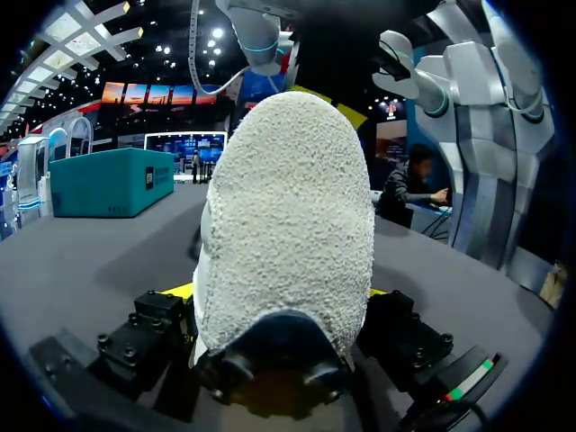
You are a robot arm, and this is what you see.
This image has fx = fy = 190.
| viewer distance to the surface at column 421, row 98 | 376 millimeters |
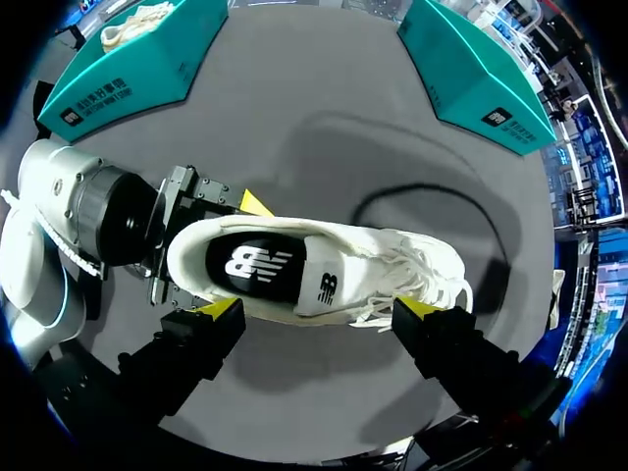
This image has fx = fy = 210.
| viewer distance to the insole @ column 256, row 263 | 180 millimeters |
